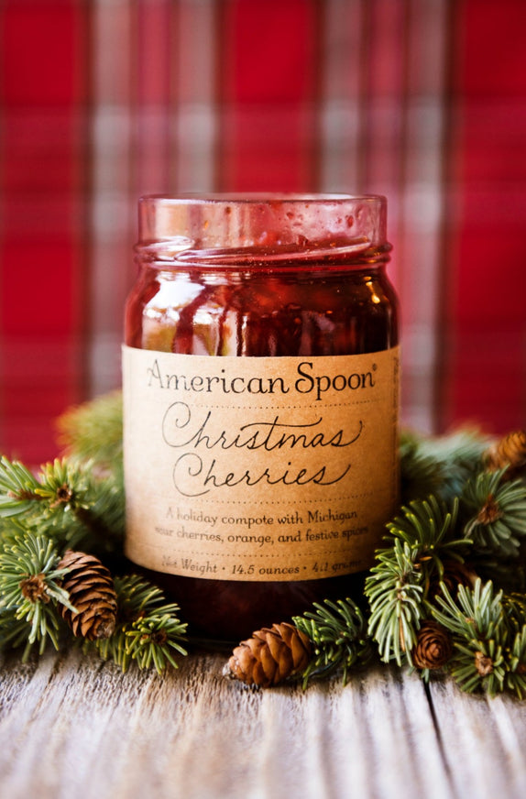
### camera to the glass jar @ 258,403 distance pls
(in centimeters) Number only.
42.0

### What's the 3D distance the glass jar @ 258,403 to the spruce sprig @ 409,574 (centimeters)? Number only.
6.1

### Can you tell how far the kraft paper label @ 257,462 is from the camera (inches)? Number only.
16.7

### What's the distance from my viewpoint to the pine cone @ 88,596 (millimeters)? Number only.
416

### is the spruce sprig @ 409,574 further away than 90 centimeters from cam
no

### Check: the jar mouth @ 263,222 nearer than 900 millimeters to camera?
yes

